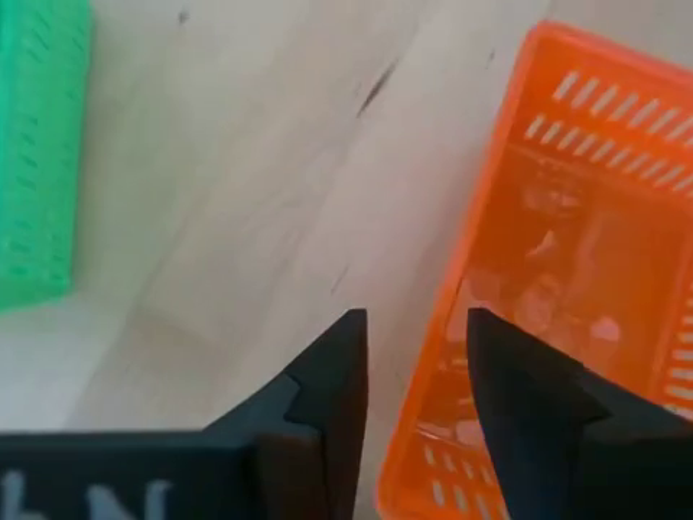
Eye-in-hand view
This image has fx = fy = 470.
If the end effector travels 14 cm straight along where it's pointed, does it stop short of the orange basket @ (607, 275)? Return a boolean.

false

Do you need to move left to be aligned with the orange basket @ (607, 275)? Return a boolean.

false

